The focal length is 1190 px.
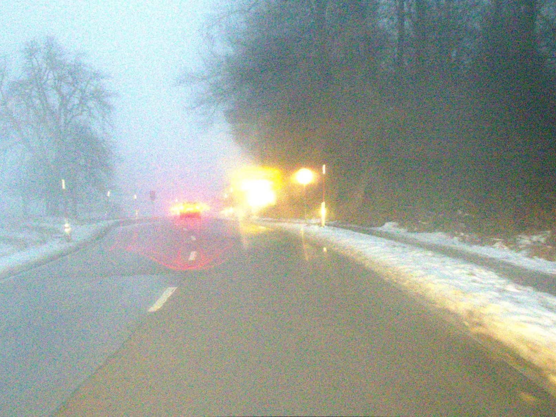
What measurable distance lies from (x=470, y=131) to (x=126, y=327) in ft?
91.6

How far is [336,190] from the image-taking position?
4809 centimetres

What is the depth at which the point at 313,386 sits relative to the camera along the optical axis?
951 centimetres

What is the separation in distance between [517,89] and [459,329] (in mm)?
29629

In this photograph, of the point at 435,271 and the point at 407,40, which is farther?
the point at 407,40

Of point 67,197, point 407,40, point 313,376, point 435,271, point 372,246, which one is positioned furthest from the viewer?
point 407,40

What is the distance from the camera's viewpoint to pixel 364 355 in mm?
11333

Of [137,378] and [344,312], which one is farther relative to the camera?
[344,312]

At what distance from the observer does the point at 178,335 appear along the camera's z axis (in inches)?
520

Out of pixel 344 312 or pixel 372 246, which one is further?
pixel 372 246

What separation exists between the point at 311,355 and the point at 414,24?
1366 inches

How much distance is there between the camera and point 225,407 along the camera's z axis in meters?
8.57

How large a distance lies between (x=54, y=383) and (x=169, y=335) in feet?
11.1

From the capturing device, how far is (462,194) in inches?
1732

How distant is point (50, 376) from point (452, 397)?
3.48m

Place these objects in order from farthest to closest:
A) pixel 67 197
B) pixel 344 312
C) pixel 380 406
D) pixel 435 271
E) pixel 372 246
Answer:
pixel 67 197, pixel 372 246, pixel 435 271, pixel 344 312, pixel 380 406

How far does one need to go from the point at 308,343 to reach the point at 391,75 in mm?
36145

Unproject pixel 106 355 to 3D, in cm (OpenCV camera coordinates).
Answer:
(-163, 139, 1138)

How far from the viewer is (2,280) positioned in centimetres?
2296

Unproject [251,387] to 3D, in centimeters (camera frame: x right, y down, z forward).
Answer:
(-22, 141, 949)

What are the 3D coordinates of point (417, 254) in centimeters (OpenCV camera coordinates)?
(299, 98, 2544)

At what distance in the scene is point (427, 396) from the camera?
29.3 ft

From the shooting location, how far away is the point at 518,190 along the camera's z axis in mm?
37670
